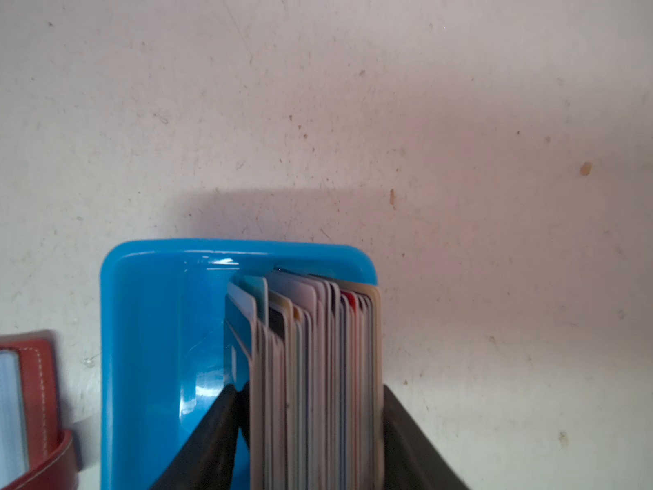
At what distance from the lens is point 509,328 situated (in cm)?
15.5

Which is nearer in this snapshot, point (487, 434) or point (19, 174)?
point (19, 174)

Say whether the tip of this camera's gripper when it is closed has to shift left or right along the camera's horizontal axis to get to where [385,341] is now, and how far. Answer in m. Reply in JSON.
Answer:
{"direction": "right", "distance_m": 0.039}

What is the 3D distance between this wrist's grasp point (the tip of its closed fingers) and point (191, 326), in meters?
0.064

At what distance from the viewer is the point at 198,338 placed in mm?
126

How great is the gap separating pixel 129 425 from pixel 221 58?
0.509 feet

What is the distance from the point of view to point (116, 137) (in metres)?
0.123

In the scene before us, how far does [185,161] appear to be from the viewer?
128 mm

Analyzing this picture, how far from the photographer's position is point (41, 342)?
11.5 cm

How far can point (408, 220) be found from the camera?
0.147 meters

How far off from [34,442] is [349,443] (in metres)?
0.147

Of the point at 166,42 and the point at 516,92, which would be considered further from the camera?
the point at 516,92

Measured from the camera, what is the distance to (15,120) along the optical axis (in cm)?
11.5

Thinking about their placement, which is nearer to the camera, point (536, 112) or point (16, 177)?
point (16, 177)

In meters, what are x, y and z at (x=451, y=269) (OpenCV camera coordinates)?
(0.065, 0.012, 0.151)

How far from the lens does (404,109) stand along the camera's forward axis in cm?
14.7

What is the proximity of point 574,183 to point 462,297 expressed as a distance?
0.087 metres

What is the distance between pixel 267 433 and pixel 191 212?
0.100 m

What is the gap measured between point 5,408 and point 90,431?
0.036 meters

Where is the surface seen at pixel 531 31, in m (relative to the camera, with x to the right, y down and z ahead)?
(0.111, -0.109, 0.160)

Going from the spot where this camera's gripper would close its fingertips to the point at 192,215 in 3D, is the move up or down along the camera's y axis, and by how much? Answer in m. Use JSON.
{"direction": "up", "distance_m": 0.063}

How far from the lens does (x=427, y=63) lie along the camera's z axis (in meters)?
0.150

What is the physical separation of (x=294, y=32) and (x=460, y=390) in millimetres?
193

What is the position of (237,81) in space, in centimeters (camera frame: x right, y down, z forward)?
(-4.5, -7.6, 13.3)

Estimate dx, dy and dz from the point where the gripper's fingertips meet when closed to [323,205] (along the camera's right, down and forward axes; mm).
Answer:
(8, -69, 46)
